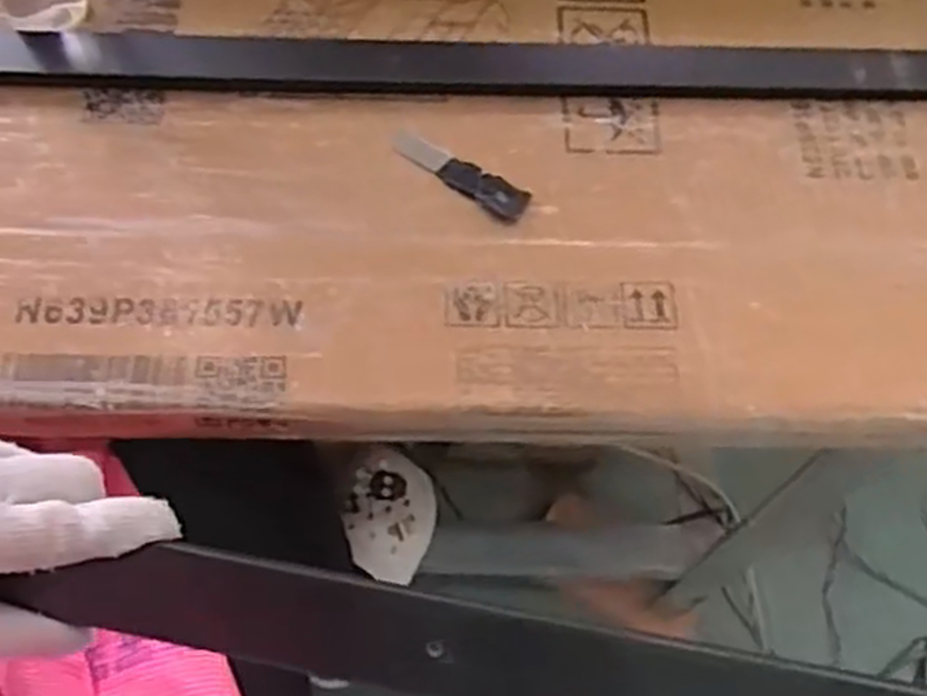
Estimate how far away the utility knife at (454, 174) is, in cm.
64.3
